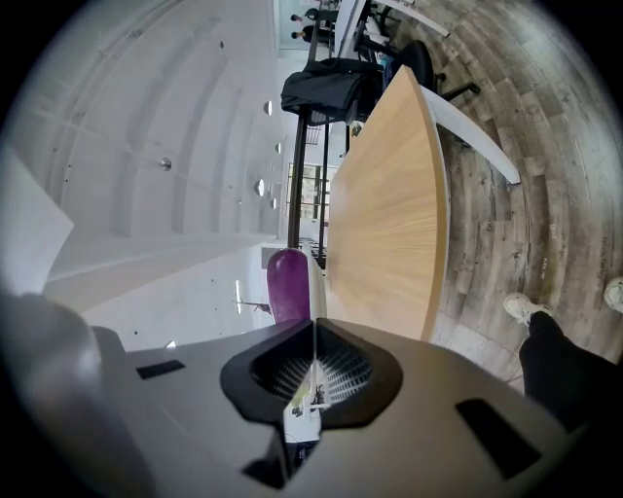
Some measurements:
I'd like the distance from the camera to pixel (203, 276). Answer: 341.1 cm
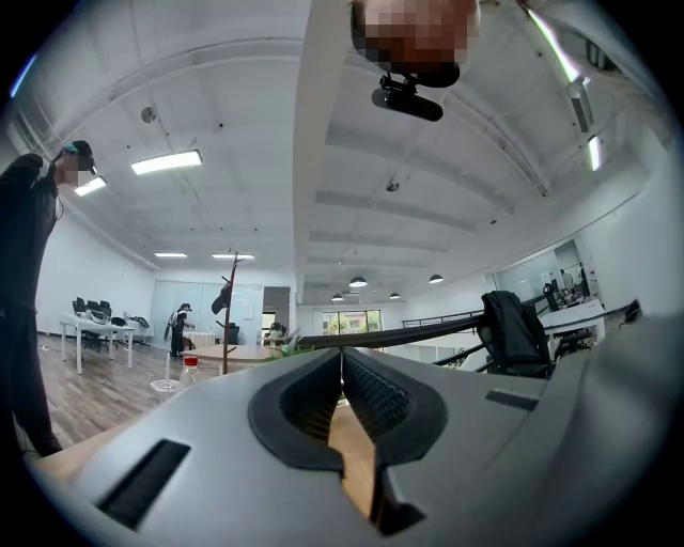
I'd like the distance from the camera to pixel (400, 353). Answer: 614.4 cm
